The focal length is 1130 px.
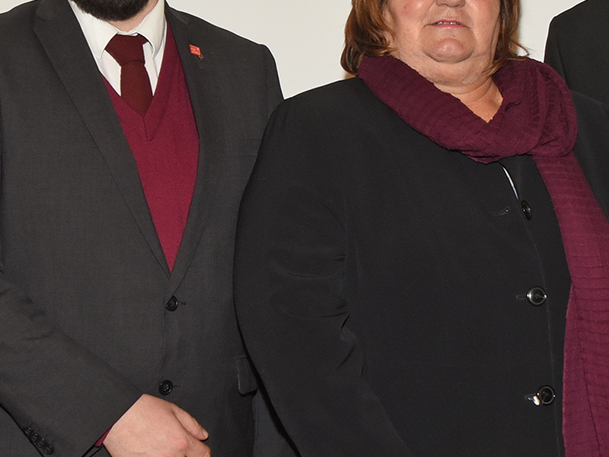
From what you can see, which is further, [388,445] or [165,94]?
[165,94]

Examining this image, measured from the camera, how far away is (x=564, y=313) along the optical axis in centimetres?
215

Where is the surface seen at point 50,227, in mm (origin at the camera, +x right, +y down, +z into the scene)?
(-506, -4, 2268)

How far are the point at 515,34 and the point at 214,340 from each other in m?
0.90

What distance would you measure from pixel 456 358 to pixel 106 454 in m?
0.72

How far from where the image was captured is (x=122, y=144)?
2302 mm

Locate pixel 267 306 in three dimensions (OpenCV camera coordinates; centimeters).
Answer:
(-7, 14, 207)

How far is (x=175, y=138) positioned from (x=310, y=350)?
0.63 metres

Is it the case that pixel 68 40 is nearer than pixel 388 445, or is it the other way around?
pixel 388 445

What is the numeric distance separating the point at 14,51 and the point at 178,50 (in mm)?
373

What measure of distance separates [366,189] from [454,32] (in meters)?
0.37

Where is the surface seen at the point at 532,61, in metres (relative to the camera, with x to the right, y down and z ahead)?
(0.48, -0.35, 2.36)

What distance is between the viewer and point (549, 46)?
302 cm

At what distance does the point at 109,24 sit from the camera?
2.45 m

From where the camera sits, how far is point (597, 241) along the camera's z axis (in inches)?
85.6

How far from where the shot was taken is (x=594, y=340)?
2142mm

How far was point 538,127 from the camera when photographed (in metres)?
2.21

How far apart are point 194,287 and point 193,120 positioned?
39cm

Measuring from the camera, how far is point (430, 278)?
2.09 meters

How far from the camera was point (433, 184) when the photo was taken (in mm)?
2146
